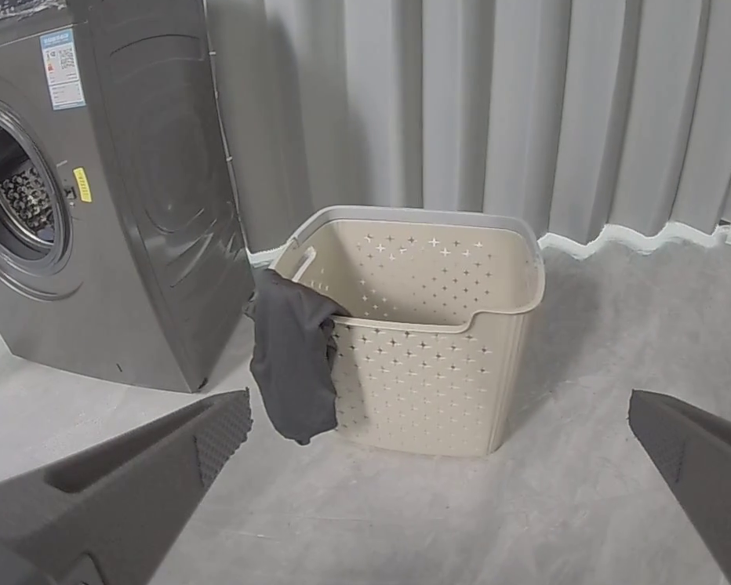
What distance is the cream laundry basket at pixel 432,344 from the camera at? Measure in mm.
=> 545 mm.
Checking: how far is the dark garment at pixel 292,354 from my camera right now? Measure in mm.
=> 564 mm.
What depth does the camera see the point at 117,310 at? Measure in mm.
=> 745 mm.
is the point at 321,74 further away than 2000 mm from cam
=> No.
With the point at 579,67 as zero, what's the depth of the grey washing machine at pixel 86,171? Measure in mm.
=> -308 mm.
